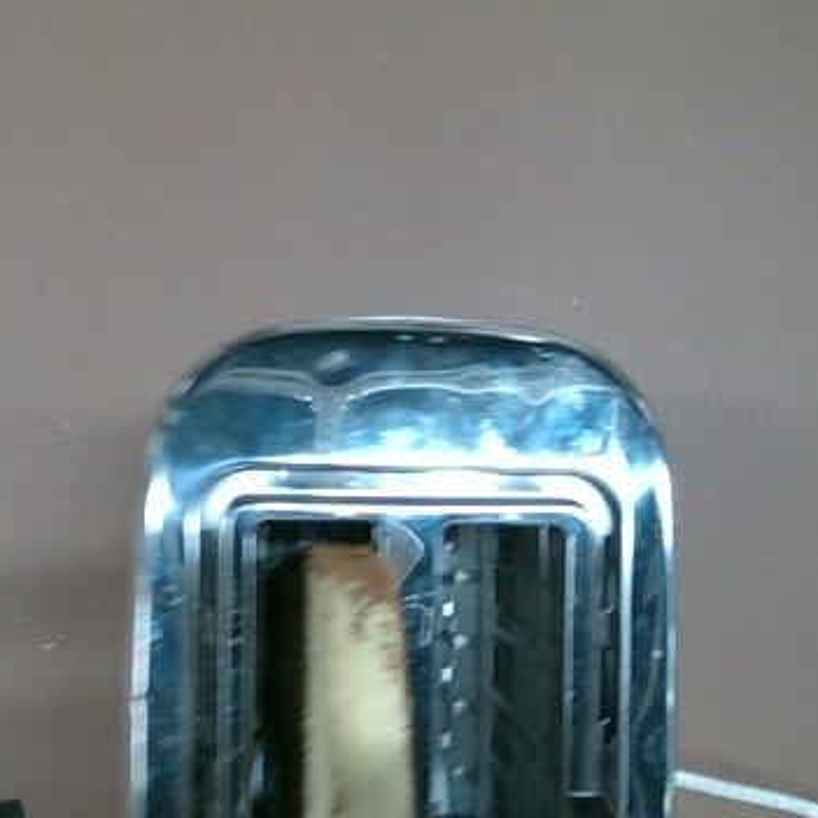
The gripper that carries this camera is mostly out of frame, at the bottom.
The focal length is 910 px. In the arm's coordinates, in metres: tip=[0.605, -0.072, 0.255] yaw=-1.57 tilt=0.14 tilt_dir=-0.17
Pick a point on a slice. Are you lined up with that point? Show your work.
Slice: pixel (357, 709)
Spot straight below the gripper: (303, 736)
Offset right in the image ~ 0.013 m
Offset up in the image ~ 0.009 m
Image right, in the arm's axes = (cos(yaw), sin(yaw)) = (cos(-1.57), sin(-1.57)) = (0.001, -1.000)
Image up, in the arm's axes = (-sin(yaw), cos(yaw)) = (1.000, 0.001)
Move = offset right * image right + offset up * image up = 0.013 * (0.001, -1.000) + 0.009 * (1.000, 0.001) = (0.009, -0.013) m
Target = tip + move = (0.605, -0.072) + (0.009, -0.013) = (0.614, -0.085) m
Length of the move = sqrt(0.009**2 + (-0.013)**2) = 0.016 m
Lined up (within 0.02 m)? 0.016 < 0.02, so yes
